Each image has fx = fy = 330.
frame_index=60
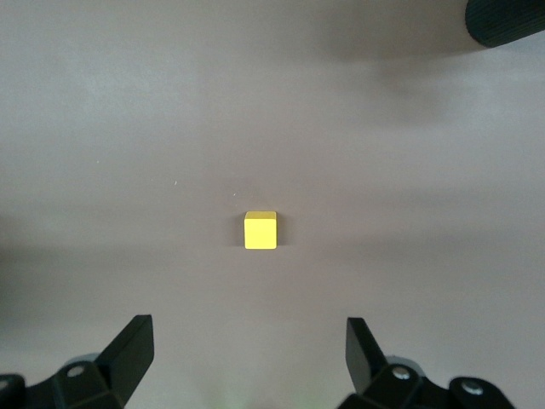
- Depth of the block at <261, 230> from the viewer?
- The z-distance from the camera to the block at <261, 230> is 50.7cm.
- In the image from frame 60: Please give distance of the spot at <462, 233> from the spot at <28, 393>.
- Taking depth into account, the spot at <462, 233> and the spot at <28, 393> are 61.1cm apart.
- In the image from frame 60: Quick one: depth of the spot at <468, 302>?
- From the lens, the spot at <468, 302> is about 59.4cm away.
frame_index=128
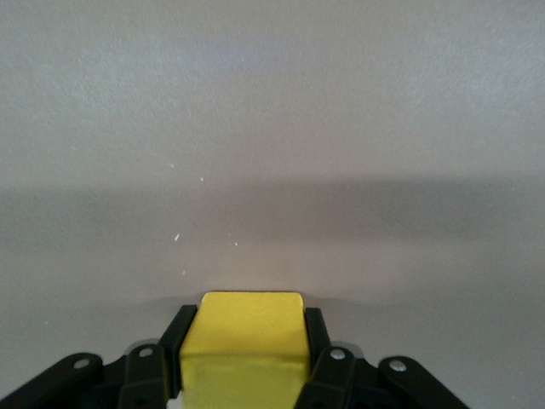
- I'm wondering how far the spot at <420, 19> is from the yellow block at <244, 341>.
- Measured point to point, the yellow block at <244, 341> and the spot at <420, 19> are 15.4cm apart.
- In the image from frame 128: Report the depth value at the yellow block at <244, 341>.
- The depth at the yellow block at <244, 341> is 12.8cm.
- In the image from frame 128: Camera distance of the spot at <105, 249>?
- The distance between the lens and the spot at <105, 249> is 16.2cm.
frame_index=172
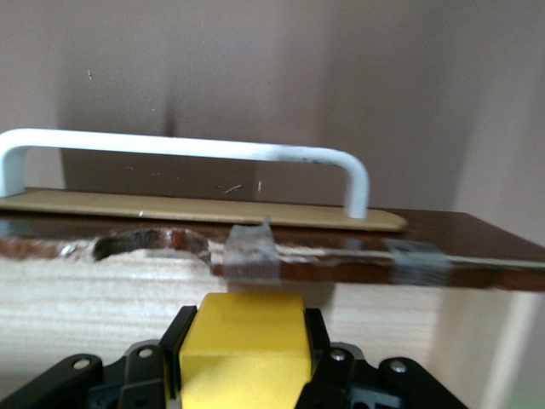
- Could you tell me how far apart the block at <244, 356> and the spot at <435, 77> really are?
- Straight-line distance, the block at <244, 356> to the spot at <435, 77>: 27.0cm.
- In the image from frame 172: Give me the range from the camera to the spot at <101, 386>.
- Along the camera's viewing axis, the spot at <101, 386> is 10.5cm out.
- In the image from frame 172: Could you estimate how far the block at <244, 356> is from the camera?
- From the lens, the block at <244, 356> is about 11.8cm away.
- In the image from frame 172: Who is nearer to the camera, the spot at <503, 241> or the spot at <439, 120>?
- Depth-wise, of the spot at <503, 241> and the spot at <439, 120>, the nearer is the spot at <503, 241>.
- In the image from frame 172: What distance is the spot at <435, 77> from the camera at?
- From the lens, the spot at <435, 77> is about 27.6cm away.
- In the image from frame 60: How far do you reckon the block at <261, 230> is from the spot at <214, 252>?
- Taking depth into account, the block at <261, 230> and the spot at <214, 252> are 11.8cm apart.
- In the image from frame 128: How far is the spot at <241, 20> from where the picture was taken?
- Seen from the camera, the spot at <241, 20> lies at a depth of 14.2cm.
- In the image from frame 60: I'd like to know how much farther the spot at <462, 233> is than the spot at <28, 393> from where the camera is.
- The extra depth of the spot at <462, 233> over the spot at <28, 393> is 46.0cm.
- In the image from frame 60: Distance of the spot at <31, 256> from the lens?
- The depth at the spot at <31, 256> is 57.7cm.
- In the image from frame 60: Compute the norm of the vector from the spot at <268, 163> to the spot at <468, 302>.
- The estimated distance from the spot at <468, 302> to the spot at <268, 163> is 44.1cm.
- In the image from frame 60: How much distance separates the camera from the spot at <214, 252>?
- The camera's distance to the spot at <214, 252> comes out to 57.5cm.
